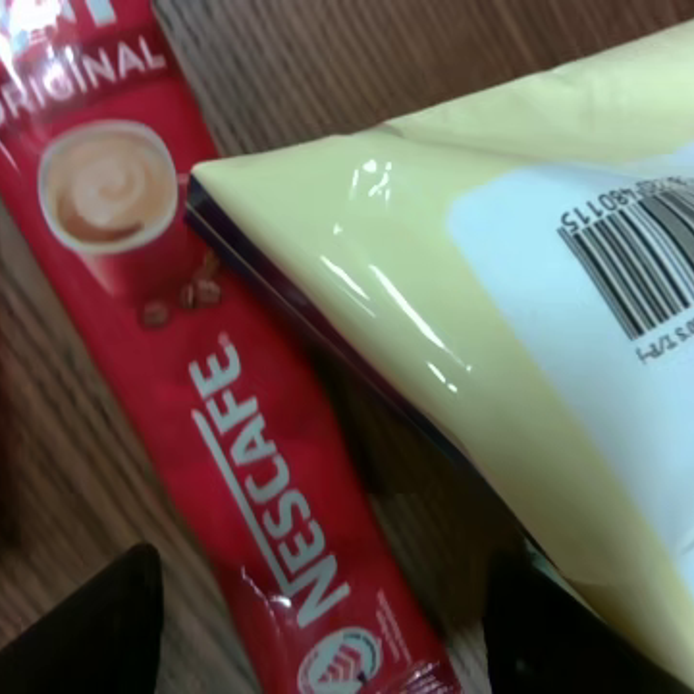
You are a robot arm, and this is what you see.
Input: For alignment with the red snack bag at pixel (x=216, y=359), would you move the gripper left or right?
Output: left
